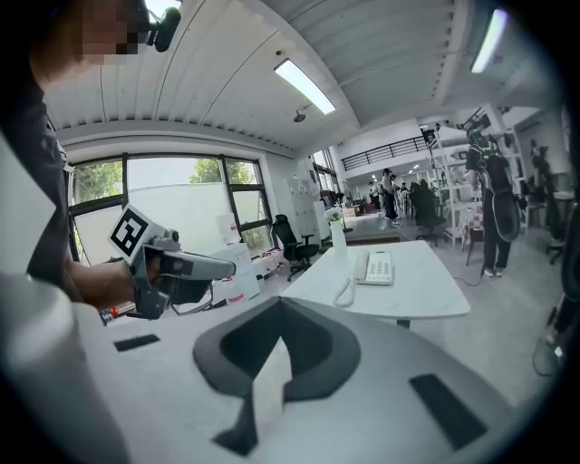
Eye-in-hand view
Q1. Can you tell how far point column 373, row 241 is from the camera?
A1. About 9.1 feet

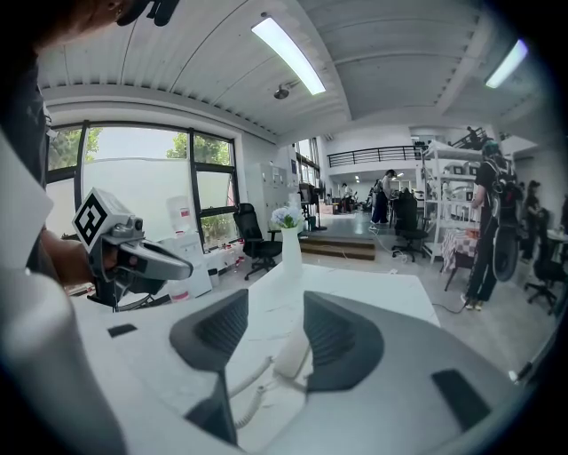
Q2. Can you tell how far point column 228, row 107 is from the camera?
A2. About 5.9 feet

